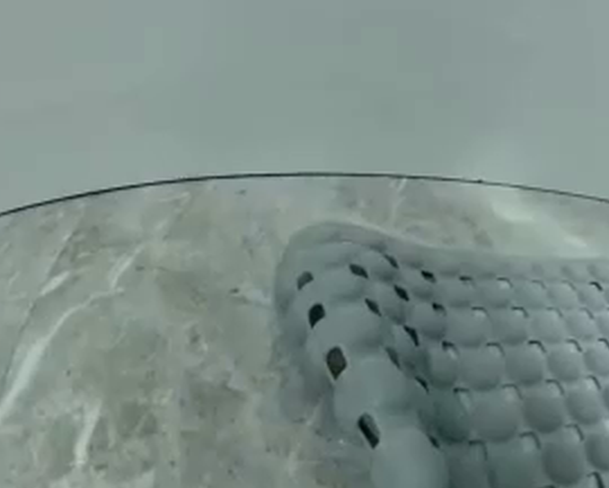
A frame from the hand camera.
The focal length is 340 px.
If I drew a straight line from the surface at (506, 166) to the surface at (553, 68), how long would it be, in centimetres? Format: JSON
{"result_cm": 11}
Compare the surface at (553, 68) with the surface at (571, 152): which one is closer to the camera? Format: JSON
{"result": "surface at (553, 68)"}
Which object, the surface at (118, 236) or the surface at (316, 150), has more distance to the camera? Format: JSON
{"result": "surface at (316, 150)"}
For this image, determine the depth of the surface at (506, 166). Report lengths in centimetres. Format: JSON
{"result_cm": 32}
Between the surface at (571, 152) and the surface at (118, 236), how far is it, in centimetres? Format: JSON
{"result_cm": 43}
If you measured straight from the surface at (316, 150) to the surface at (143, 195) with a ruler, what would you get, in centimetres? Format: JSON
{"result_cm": 15}
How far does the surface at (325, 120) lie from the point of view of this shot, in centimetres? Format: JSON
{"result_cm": 31}
